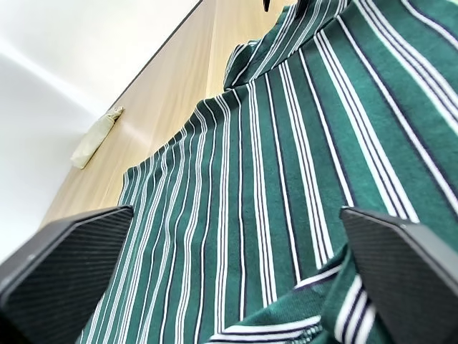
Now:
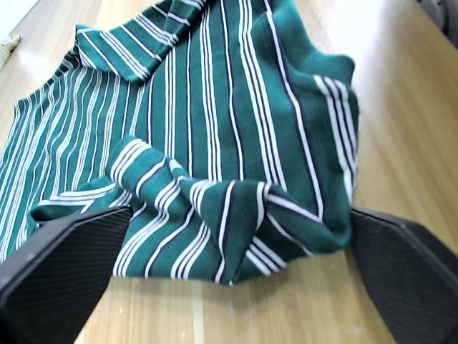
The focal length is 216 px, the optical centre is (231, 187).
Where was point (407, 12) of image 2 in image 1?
out of view
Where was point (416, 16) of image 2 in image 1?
out of view
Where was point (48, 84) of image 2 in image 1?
[158, 153]
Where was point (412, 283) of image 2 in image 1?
on the gripper
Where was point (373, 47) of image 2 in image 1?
out of view
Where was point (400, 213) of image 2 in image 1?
out of view
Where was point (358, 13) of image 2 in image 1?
out of view
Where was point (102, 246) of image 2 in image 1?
on the gripper
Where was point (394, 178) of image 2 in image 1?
out of view
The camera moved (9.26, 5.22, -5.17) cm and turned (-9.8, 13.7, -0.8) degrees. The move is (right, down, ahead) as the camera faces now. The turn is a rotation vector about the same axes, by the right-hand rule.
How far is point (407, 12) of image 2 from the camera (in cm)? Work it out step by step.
In image 1: out of view, so can't triangulate
Estimated depth ≈ 11.2 cm
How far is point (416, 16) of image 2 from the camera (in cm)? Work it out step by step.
In image 1: out of view, so can't triangulate
Estimated depth ≈ 10.9 cm
